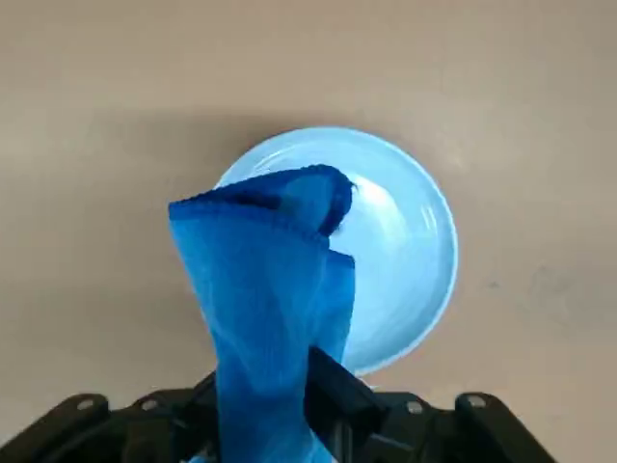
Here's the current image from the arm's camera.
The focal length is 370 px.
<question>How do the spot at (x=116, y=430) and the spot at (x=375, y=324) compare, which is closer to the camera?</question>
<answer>spot at (x=116, y=430)</answer>
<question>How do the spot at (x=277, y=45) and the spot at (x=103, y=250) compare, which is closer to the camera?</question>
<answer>spot at (x=277, y=45)</answer>
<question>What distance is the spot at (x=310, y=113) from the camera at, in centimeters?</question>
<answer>28.3</answer>
